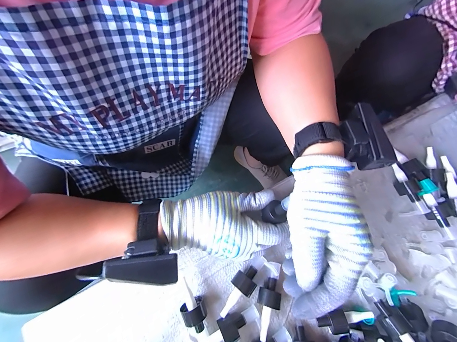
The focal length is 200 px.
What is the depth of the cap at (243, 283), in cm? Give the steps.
Opposite edges: (262, 256), (221, 317)
Actual span ~ 10.0 cm
Span in the image = sqrt((262 - 221)**2 + (317 - 256)**2) = 73 px
Distance from the camera = focal length * actual span / span in the image = 200 * 10.0 / 73 = 27.4 cm
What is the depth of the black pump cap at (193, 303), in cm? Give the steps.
Opposite edges: (183, 276), (206, 335)
Actual span ~ 8.5 cm
Span in the image = sqrt((206 - 183)**2 + (335 - 276)**2) = 63 px
Distance from the camera = focal length * actual span / span in the image = 200 * 8.5 / 63 = 27.0 cm
